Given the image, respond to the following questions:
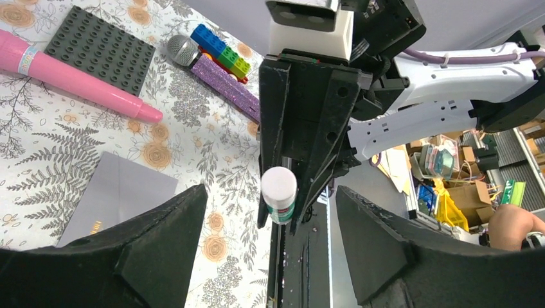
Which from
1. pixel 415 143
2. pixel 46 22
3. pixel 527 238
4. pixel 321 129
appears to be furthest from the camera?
pixel 415 143

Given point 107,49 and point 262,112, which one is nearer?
point 262,112

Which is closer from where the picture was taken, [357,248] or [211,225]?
[357,248]

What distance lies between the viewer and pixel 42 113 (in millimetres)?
354

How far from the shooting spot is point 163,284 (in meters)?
0.094

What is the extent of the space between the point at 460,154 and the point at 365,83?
12.363 ft

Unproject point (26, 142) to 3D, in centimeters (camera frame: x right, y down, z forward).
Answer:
(-30.1, -1.8, 33.2)

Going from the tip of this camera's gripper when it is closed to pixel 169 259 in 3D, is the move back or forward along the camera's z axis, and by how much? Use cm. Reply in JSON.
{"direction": "back", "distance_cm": 5.0}

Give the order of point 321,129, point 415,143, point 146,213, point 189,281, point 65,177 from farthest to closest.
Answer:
point 415,143, point 65,177, point 321,129, point 189,281, point 146,213

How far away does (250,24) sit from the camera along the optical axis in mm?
664

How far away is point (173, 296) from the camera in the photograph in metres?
0.102

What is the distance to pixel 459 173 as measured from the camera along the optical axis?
3261 mm

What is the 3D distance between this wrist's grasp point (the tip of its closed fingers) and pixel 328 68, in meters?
0.097

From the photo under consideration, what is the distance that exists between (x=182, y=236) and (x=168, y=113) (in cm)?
40.2

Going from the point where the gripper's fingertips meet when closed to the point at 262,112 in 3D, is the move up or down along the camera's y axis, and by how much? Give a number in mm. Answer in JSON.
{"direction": "up", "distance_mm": 52}

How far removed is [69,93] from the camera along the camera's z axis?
38.3 centimetres

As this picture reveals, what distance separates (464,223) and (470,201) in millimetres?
254

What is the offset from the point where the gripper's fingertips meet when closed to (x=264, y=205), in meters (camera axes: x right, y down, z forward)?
(-0.005, 0.017, 0.058)

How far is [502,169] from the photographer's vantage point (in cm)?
342.9

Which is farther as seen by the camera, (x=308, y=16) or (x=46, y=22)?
(x=46, y=22)

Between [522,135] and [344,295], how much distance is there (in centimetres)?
412.6

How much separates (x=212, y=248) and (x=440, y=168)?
2.928 m

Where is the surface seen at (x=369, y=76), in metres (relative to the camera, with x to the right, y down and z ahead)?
(0.067, -0.057, 0.194)

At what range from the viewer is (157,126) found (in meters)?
0.449

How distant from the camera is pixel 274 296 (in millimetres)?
474

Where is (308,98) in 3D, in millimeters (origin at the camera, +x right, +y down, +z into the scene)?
(26, -44, 209)
